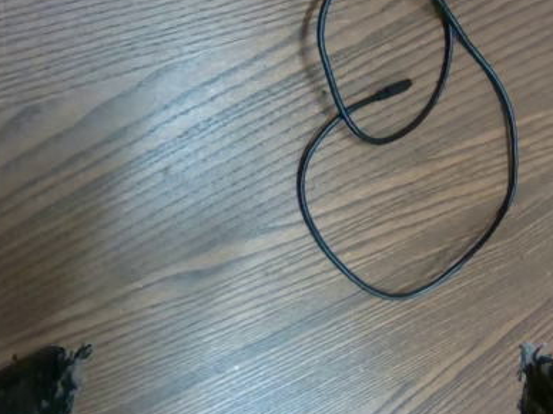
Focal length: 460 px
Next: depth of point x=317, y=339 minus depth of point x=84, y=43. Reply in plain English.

How much farther point x=317, y=339 is than point x=84, y=43 from the camera: 58 millimetres.

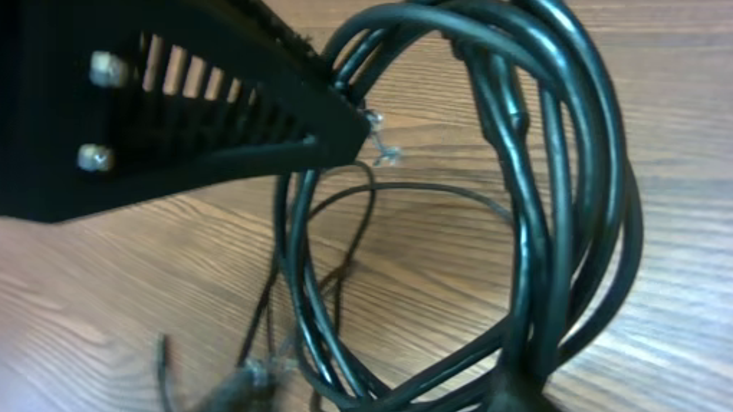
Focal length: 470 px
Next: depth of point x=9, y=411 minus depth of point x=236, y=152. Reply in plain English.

How much farther point x=9, y=411 is than point x=236, y=152 from the camera: 392 millimetres.

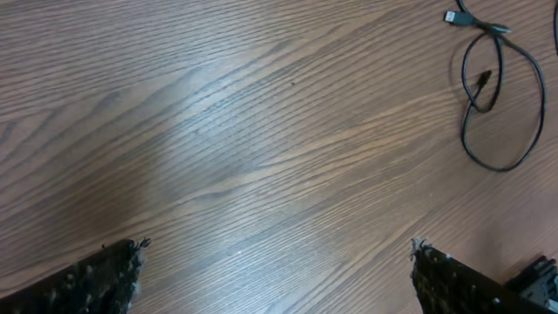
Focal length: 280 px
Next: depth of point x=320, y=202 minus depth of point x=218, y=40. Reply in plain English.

How much farther point x=320, y=202 is than point x=218, y=40 from the camera: 58 millimetres.

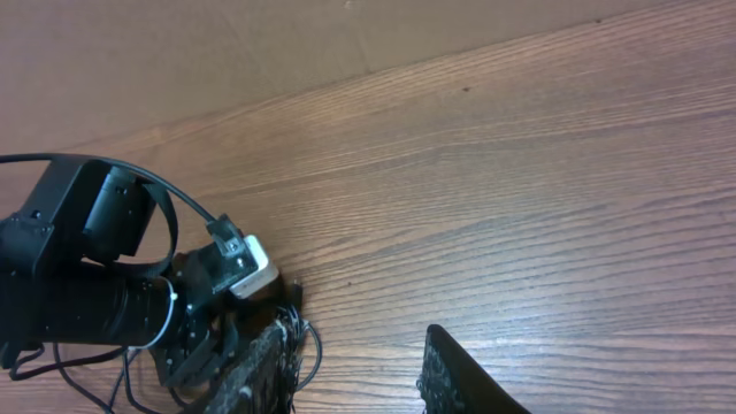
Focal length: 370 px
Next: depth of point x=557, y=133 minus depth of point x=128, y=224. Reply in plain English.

How much farther point x=557, y=133 is than point x=128, y=224 from the camera: 145 millimetres.

